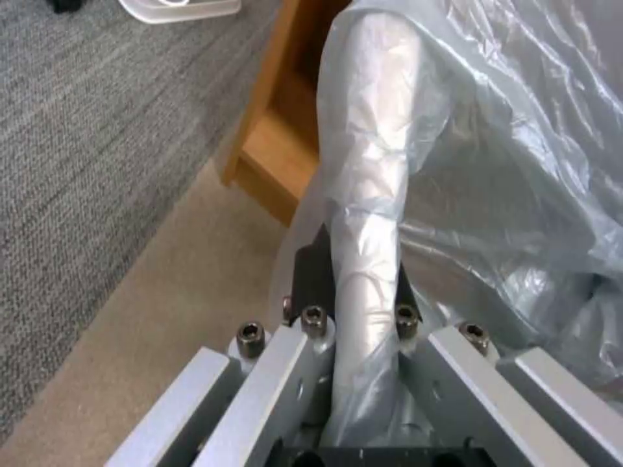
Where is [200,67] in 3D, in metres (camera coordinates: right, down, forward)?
(-0.190, -0.214, 0.540)

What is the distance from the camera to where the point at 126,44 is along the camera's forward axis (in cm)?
48.1

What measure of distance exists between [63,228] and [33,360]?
0.110 m

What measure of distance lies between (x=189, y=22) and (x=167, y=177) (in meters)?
0.260

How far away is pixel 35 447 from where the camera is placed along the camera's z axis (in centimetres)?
28.1

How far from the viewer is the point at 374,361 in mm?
96

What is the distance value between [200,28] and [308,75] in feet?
0.680

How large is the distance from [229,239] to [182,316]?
0.105m

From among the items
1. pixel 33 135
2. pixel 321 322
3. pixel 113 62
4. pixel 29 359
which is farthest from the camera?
pixel 113 62

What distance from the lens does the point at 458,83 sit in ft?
0.473

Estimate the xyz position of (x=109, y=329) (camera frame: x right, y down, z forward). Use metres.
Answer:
(-0.219, 0.077, 0.340)

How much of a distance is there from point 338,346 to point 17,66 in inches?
20.03

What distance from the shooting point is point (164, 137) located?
0.458 meters

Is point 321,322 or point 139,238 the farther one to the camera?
point 139,238

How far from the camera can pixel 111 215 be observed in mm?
384

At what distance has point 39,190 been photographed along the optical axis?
13.93 inches

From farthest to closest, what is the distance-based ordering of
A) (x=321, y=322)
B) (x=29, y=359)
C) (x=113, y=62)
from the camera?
(x=113, y=62) → (x=29, y=359) → (x=321, y=322)

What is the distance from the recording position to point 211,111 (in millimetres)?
518

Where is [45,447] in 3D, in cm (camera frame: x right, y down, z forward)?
(-23.9, 14.4, 28.3)

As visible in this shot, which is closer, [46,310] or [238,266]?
[46,310]

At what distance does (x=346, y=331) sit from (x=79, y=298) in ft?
1.158

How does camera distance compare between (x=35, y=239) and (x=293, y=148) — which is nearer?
(x=35, y=239)

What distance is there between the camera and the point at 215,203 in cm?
46.0
